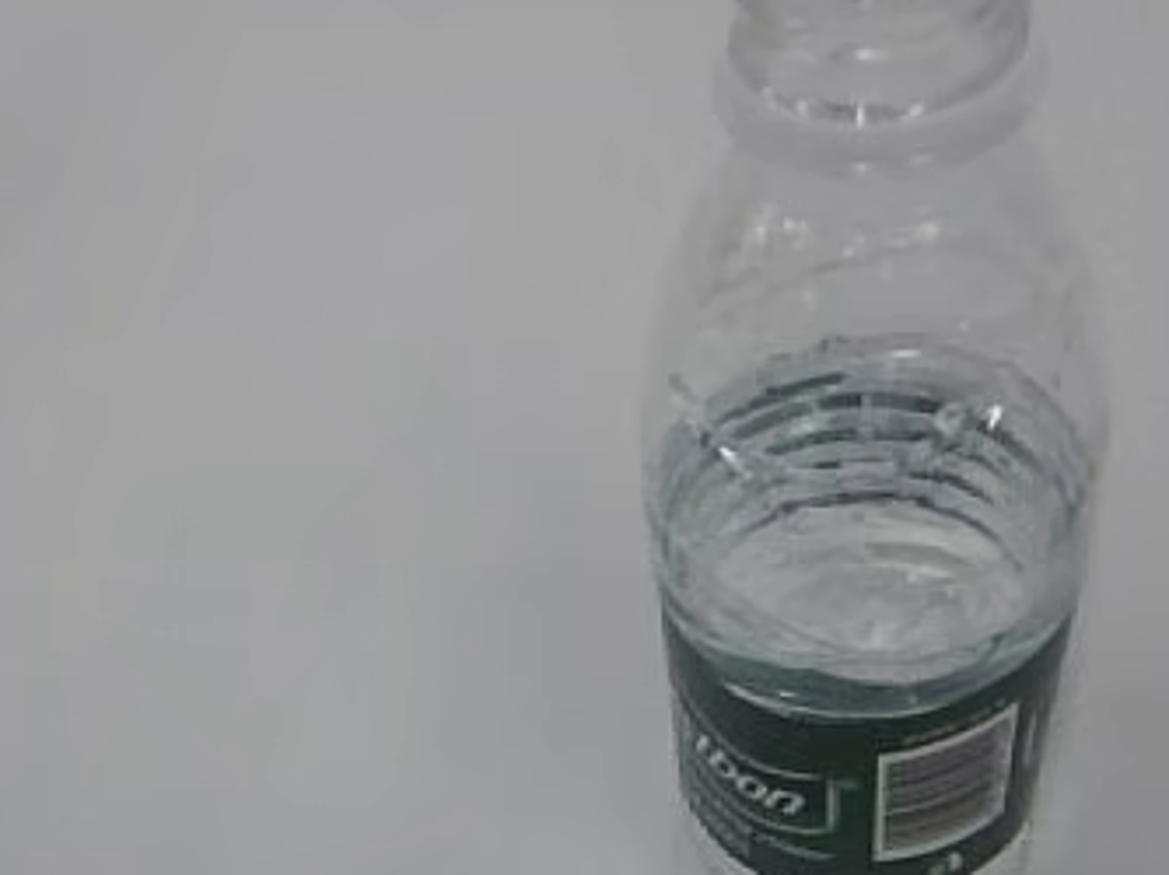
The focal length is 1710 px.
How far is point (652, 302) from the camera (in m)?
0.390
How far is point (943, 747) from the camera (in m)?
0.235
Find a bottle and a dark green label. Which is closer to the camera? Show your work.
Bottle: pixel (880, 425), depth ≈ 20.5 cm
Dark green label: pixel (848, 810), depth ≈ 24.5 cm
Depths: 20.5 < 24.5
Answer: bottle
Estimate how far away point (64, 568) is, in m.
0.370
